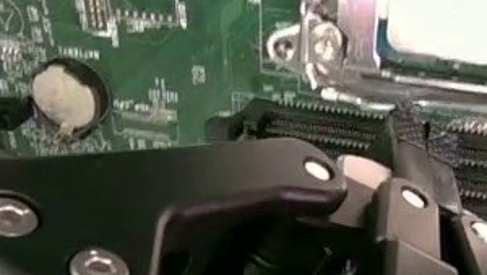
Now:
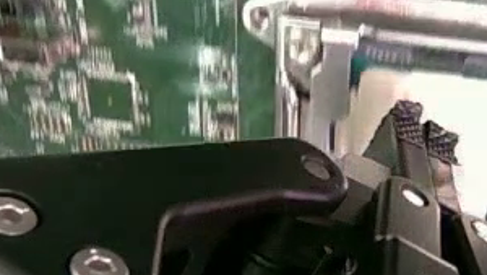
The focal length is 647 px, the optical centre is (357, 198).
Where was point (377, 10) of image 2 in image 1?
out of view
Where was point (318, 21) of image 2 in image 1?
out of view
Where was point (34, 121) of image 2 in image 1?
out of view
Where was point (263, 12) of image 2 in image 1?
out of view
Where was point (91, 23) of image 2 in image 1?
out of view
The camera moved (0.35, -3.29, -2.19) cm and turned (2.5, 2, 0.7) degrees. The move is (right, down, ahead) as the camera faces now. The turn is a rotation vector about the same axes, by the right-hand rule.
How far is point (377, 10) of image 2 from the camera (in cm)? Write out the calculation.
Match in image 1: out of view, so can't triangulate
Depth ≈ 15.9 cm
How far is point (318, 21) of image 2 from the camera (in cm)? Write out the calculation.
Match in image 1: out of view, so can't triangulate
Depth ≈ 16.1 cm
